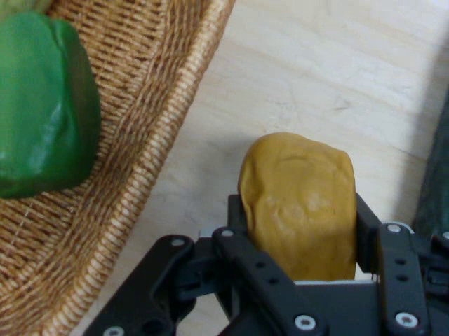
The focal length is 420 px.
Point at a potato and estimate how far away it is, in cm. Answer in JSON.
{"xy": [297, 203], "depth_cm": 16.0}
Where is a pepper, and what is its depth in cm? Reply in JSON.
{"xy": [43, 106], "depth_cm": 18.2}
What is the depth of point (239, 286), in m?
0.12
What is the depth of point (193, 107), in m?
0.26
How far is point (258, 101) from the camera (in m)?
0.26
